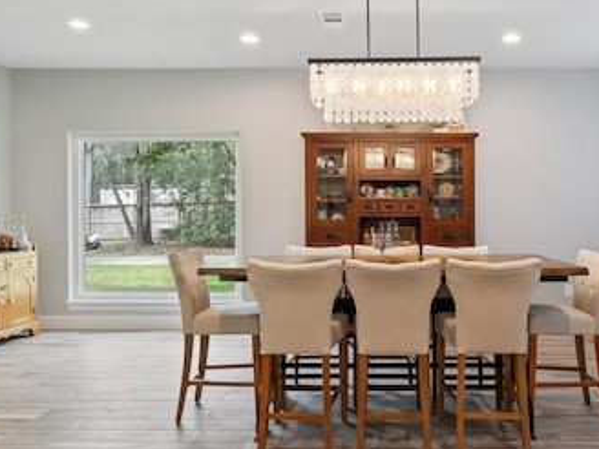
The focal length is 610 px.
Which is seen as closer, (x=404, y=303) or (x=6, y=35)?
(x=404, y=303)

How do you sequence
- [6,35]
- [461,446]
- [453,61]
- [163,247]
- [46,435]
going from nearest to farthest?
[461,446]
[46,435]
[453,61]
[6,35]
[163,247]

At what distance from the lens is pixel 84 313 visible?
20.4 ft

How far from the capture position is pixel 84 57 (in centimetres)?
571

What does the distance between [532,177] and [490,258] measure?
2.26 metres

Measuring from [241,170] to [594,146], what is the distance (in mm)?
3359

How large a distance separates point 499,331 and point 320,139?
3.07 metres

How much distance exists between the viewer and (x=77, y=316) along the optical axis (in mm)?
6234

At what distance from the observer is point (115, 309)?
618 cm

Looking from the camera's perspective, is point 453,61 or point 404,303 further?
point 453,61

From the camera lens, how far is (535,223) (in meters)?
5.55

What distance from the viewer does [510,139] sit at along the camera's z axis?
5.58 metres

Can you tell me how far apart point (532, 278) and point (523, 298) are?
10cm

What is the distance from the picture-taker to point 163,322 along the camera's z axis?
240 inches

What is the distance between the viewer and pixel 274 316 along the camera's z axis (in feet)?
9.28

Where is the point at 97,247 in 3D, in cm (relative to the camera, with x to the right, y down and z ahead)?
(-196, 23, 641)

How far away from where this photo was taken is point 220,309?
3.43m

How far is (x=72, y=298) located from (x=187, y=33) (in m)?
2.91

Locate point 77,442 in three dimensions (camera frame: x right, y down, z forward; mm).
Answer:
(-1043, 1050, 3090)

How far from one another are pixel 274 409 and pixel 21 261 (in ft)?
11.5

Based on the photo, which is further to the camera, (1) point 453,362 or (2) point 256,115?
(2) point 256,115

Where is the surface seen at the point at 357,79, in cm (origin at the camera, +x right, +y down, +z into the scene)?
(38, -92, 387)

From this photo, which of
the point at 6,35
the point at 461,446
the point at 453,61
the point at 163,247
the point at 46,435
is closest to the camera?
the point at 461,446
